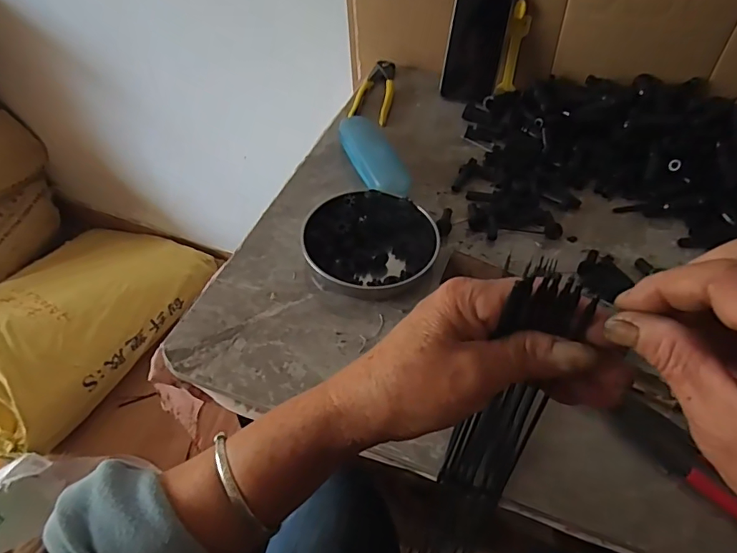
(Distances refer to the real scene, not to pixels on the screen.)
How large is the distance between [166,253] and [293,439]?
4.076ft

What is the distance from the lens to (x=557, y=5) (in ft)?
2.245

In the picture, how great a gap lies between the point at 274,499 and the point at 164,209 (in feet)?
4.600

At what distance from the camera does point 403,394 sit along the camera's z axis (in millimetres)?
224

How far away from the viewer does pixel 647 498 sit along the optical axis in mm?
373

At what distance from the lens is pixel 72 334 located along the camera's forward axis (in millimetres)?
1142

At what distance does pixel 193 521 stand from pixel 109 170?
144.6cm

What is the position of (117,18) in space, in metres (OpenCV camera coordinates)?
(-0.600, -0.617, 1.169)

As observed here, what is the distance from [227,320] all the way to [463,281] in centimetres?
29.0

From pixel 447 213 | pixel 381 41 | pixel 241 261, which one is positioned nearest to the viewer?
pixel 241 261

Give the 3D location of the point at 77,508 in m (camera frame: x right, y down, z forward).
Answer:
(-0.138, 0.110, 0.232)

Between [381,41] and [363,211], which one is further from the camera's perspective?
[381,41]

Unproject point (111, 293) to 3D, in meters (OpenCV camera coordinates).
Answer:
(-0.645, 0.042, 1.227)

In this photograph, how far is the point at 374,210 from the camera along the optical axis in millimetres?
536

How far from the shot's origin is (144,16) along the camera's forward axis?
113.8 centimetres

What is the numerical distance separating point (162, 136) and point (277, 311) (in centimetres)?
108.4

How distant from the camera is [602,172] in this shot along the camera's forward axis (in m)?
0.623

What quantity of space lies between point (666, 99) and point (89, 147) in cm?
143.2

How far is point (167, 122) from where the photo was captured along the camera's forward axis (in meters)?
1.309

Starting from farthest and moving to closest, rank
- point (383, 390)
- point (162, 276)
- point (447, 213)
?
1. point (162, 276)
2. point (447, 213)
3. point (383, 390)

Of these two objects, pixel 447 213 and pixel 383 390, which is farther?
pixel 447 213

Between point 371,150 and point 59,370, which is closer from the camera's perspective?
point 371,150

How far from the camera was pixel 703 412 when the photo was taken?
0.601 feet
